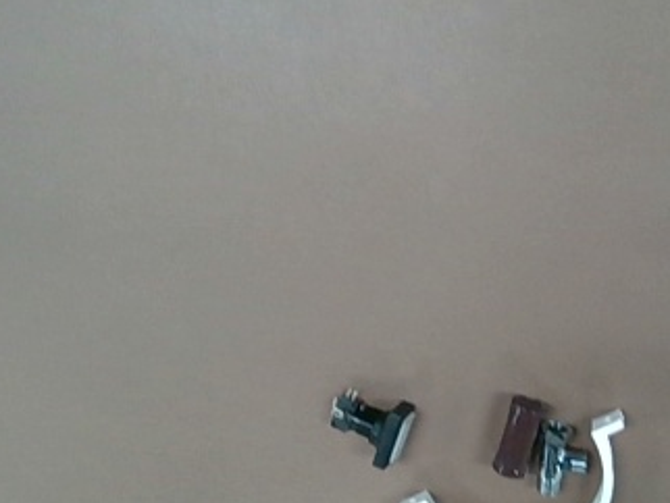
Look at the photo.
From the camera, how far is the surface at (425,28)?
599 mm

How far does the surface at (134,125) lie from the point of view of this shot?
669 mm

From where this photo was taken, how far away is the surface at (654,431)?
608 mm

For this image, determine the depth of the surface at (496,229).
612 mm

Could you estimate how far the surface at (410,11) is from the camera?
599 mm

